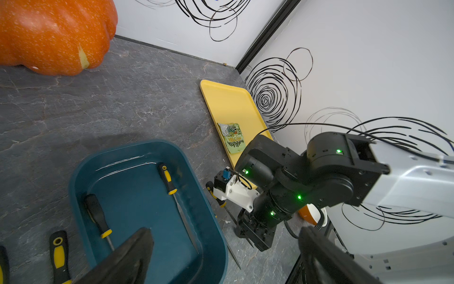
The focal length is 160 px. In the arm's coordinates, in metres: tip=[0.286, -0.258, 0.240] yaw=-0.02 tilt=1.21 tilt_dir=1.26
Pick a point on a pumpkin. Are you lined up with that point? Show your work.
Pumpkin: pixel (57, 34)
Where the gripper would land if lowered straight down: (136, 256)
Gap right in the picture ≈ -0.199 m
Gap up in the picture ≈ 0.234 m
Picture right, in the arm's axes = (cos(yaw), sin(yaw)) = (cos(-0.02), sin(-0.02)) = (1.000, -0.020)
Picture up, in the arm's axes = (-sin(yaw), cos(yaw)) = (0.020, 1.000)
Move = gap right × picture right + gap up × picture up = -0.199 × (1.000, -0.020) + 0.234 × (0.020, 1.000) = (-0.194, 0.238) m
New position = tip + move = (0.286, -0.258) + (-0.194, 0.238) = (0.092, -0.020) m
Length of the move = √((-0.194)² + 0.238²) = 0.307 m
Lined up (within 0.02 m)? 0.307 ≥ 0.02, so no
